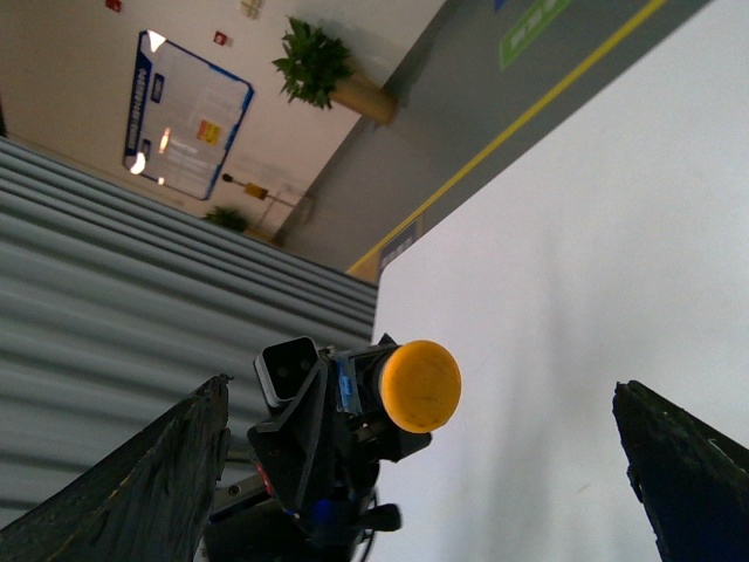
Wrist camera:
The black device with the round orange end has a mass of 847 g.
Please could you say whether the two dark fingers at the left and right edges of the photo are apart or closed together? Apart
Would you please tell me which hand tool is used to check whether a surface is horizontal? A spirit level
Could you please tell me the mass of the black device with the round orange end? 847 g
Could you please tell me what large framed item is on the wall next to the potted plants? A blue-framed notice board is on the wall next to the potted plants.
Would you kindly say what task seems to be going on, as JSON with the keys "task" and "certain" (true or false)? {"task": "possibly moving near a black device with a round orange end", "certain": false}
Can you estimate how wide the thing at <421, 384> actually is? 3.1 cm
